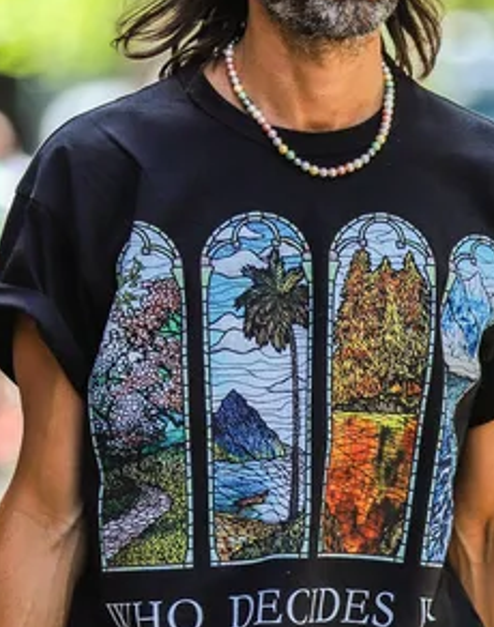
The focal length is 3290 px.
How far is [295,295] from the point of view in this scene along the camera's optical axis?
399cm

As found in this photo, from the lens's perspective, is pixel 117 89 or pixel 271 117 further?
pixel 117 89

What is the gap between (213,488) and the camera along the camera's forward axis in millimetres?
3947

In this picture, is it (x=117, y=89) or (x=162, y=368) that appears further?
(x=117, y=89)

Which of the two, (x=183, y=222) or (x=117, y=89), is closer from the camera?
(x=183, y=222)

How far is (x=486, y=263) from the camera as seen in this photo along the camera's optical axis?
4108mm

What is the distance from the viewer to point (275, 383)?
3.96m

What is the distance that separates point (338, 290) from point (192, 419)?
238 millimetres

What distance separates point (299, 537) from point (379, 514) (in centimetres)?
11

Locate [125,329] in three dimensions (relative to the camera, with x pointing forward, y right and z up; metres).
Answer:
(3.97, -0.15, -0.02)

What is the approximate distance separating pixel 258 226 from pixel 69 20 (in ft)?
29.9

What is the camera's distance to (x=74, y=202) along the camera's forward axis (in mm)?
3994

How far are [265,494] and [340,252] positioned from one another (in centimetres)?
31

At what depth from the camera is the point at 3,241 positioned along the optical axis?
405 centimetres

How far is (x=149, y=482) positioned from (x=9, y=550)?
196 millimetres

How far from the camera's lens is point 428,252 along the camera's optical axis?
4051 mm

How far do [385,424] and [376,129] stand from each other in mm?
375

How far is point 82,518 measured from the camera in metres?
4.05

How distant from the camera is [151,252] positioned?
396 centimetres

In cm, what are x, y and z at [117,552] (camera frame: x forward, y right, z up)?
(397, -16, -29)

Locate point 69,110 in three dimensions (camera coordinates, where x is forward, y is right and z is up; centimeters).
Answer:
(2597, -140, 160)
